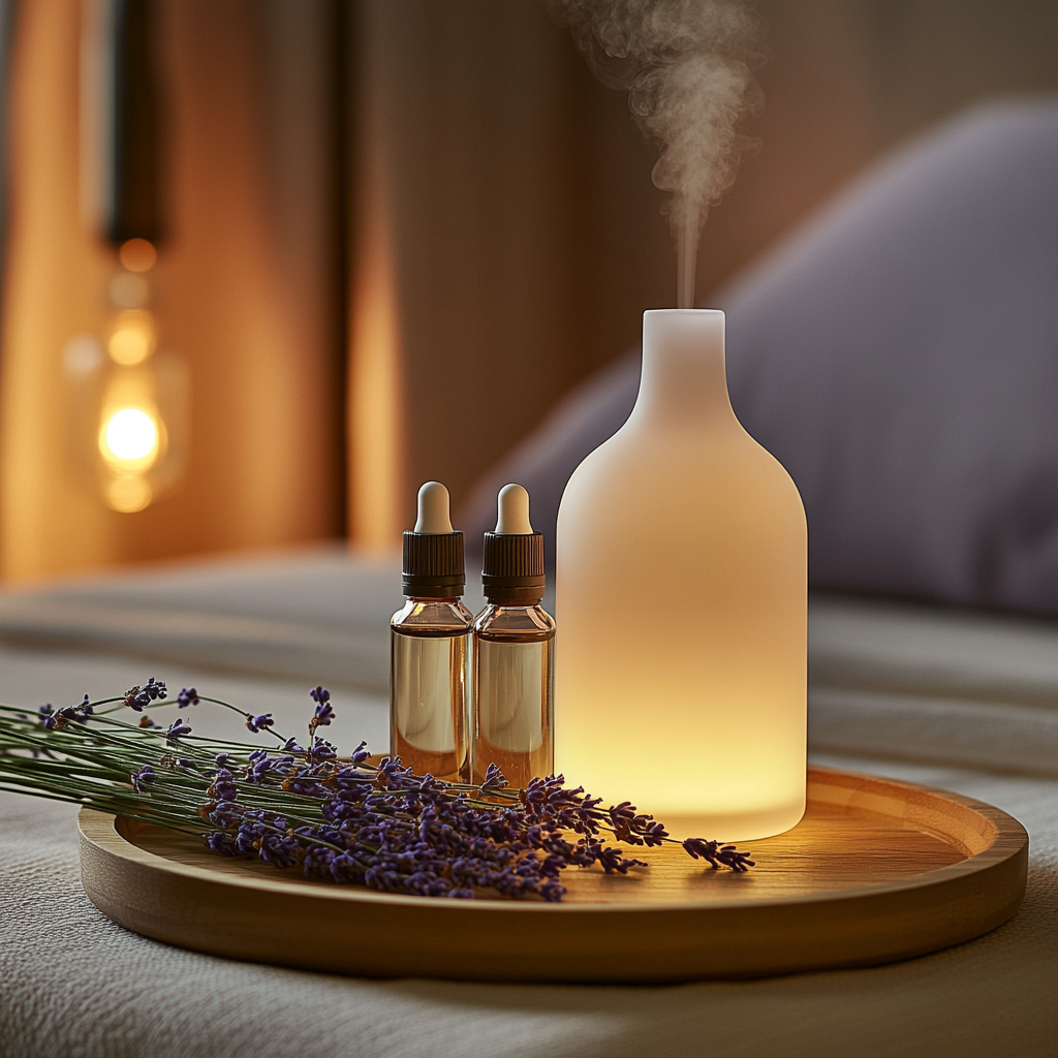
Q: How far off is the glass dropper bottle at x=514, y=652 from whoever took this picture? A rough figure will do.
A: Approx. 28 in
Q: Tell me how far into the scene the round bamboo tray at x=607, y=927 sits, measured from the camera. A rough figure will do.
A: Approx. 23 in
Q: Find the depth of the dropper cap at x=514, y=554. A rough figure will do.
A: Approx. 28 in
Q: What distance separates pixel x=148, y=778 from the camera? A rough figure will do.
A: Approx. 27 in
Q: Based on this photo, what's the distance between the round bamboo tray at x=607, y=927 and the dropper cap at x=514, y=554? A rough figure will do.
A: Approx. 6 in
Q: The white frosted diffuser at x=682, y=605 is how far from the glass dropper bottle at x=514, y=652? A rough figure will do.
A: Approx. 2 in
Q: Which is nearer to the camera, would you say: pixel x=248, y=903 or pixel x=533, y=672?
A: Pixel x=248, y=903
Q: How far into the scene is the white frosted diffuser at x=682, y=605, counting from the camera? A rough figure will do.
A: Approx. 27 in
